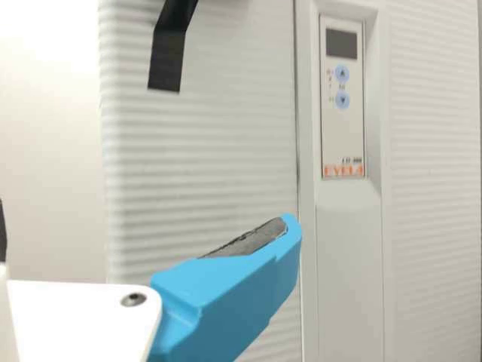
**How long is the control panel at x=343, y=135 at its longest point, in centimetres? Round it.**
11cm

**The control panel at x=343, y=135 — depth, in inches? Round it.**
9in

